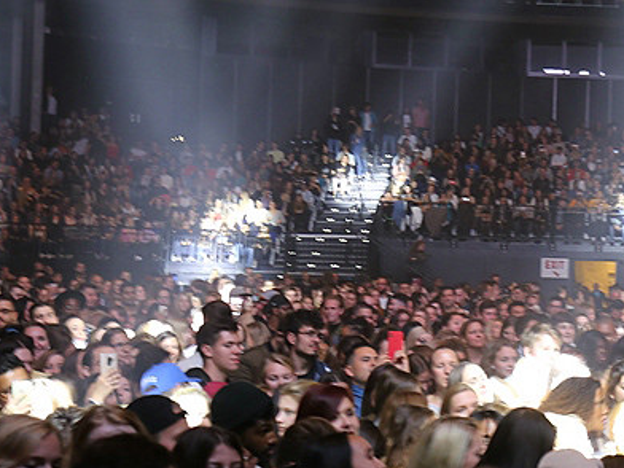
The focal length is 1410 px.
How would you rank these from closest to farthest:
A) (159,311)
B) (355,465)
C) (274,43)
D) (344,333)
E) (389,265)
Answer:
(355,465) < (344,333) < (159,311) < (389,265) < (274,43)

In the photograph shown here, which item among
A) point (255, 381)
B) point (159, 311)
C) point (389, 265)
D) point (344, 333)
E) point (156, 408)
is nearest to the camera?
point (156, 408)

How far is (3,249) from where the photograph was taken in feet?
96.9

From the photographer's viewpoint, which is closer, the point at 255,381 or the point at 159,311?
the point at 255,381

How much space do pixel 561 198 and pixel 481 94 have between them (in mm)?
8983

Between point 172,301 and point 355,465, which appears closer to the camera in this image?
point 355,465

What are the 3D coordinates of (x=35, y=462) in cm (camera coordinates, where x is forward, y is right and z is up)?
(513, -95, -80)

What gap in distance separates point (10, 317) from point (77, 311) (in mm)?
763

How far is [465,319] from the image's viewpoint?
1644 centimetres

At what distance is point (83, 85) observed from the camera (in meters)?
39.7

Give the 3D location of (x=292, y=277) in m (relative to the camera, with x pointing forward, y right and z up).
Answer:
(27.22, -0.36, -0.83)

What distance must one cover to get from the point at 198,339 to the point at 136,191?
73.2 feet

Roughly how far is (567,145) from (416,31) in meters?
7.00

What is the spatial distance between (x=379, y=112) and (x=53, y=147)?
10.8 meters

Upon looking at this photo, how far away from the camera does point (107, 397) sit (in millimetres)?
10637

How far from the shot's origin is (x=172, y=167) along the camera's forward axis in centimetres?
3443

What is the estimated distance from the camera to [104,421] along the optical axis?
6.14 m

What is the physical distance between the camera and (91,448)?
4140mm

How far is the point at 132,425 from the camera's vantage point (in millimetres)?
6195

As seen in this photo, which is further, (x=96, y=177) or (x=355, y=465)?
(x=96, y=177)

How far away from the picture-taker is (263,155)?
36.3m

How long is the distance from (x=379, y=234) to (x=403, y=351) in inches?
653

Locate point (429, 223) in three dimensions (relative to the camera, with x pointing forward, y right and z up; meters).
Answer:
(32.38, 2.68, 0.24)
